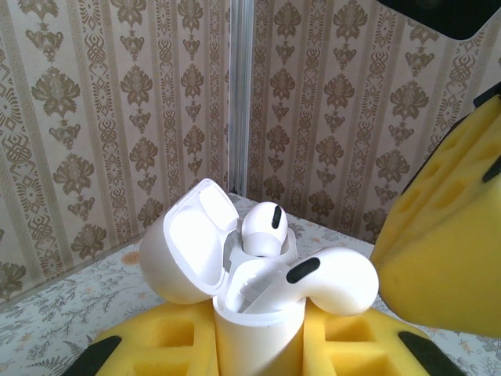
Input: Can you tell me which is farther away, the lid or the seated earbud?
Output: The seated earbud
Input: How far is the worktop from me, looking through this camera?
Output: 0.432 meters
Input: What's the depth to the white charging case?
Output: 0.066 meters
Input: Any idea how wide the seated earbud is?
Output: 0.015 meters
